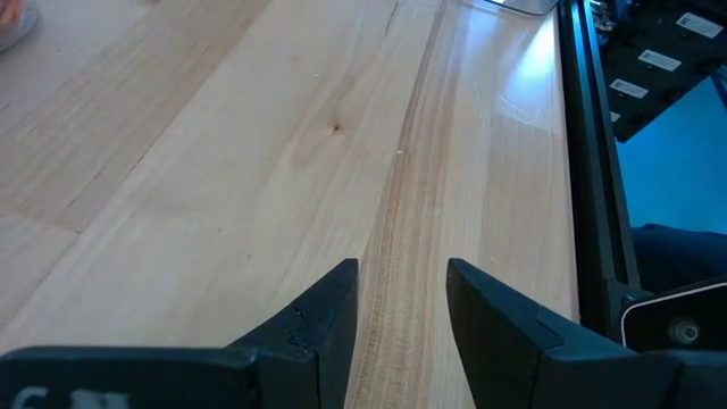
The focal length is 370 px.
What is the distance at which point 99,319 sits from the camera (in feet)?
0.383

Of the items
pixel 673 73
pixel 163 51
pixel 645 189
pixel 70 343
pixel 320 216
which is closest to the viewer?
pixel 70 343

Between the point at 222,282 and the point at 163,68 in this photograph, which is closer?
the point at 222,282

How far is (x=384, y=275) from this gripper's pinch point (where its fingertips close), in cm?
3.4

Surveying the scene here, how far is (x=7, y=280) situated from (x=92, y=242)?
0.080 ft

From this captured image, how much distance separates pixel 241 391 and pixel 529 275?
14.9cm

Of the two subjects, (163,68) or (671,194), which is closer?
(163,68)

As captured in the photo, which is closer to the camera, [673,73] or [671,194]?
[673,73]

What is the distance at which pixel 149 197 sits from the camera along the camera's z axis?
14.1 cm

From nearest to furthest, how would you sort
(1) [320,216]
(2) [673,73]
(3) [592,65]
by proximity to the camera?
(1) [320,216]
(3) [592,65]
(2) [673,73]

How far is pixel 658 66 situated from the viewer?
428 millimetres

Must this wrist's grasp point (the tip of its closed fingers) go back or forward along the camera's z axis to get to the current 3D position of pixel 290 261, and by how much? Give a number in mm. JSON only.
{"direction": "forward", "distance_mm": 29}

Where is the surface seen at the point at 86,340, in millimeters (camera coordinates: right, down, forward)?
(-87, 41, 113)

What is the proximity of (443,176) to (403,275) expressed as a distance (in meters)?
0.055

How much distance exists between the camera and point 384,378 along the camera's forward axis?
0.125 metres

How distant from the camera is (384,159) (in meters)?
0.171

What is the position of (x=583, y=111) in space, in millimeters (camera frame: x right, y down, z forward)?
(132, -59, 222)

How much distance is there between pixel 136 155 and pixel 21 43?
8.1cm

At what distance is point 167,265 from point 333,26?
16.1 cm

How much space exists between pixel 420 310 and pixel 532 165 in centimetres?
10.5

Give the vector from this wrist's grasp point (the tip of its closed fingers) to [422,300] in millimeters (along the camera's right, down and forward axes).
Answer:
(11, 17, 32)

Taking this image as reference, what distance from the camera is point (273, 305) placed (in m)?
0.130

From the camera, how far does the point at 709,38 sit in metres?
0.393

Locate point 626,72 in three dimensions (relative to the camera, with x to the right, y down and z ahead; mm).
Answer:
(316, -166, 443)

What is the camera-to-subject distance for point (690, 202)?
4.846 ft

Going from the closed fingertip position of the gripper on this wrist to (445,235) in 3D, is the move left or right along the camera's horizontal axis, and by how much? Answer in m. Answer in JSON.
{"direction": "right", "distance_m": 0.024}

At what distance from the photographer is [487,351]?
0.076m
